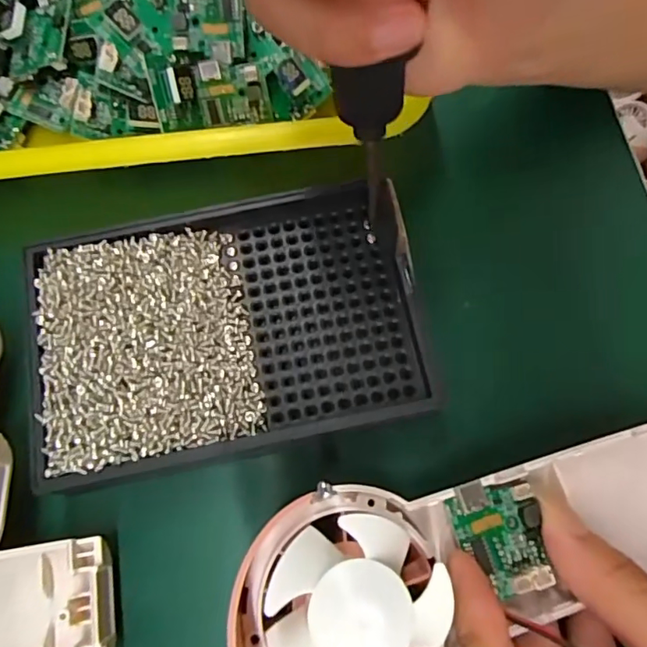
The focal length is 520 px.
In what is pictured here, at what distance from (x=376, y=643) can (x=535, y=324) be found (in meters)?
0.13

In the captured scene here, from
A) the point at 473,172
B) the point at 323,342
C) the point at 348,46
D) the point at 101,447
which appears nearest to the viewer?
the point at 348,46

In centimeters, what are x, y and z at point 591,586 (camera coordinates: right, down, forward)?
(7.3, 7.2, 14.3)

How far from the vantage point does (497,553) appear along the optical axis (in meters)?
0.16

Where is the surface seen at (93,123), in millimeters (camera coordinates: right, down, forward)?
(-94, -81, 213)

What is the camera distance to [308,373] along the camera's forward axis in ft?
0.61

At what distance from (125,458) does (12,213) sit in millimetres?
101

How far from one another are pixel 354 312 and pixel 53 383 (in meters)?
0.11

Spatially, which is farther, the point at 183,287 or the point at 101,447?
the point at 183,287

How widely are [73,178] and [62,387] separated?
0.258ft

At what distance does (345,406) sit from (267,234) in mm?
73

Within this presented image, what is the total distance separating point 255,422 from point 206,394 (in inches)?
0.76

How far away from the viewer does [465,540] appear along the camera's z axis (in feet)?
0.51

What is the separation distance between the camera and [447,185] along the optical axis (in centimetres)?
21.5

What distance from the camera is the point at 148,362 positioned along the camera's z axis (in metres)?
0.18

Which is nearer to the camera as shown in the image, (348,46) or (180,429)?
(348,46)

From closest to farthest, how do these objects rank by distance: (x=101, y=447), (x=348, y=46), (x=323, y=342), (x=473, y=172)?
(x=348, y=46)
(x=101, y=447)
(x=323, y=342)
(x=473, y=172)

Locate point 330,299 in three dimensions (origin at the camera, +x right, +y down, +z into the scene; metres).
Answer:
(0.003, -0.009, 0.194)

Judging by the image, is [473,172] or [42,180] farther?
[473,172]

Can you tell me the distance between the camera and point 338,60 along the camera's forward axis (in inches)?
4.96

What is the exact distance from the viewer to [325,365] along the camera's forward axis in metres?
0.19

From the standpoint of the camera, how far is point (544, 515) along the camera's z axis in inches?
6.17

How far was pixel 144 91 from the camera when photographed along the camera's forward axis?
0.682 ft
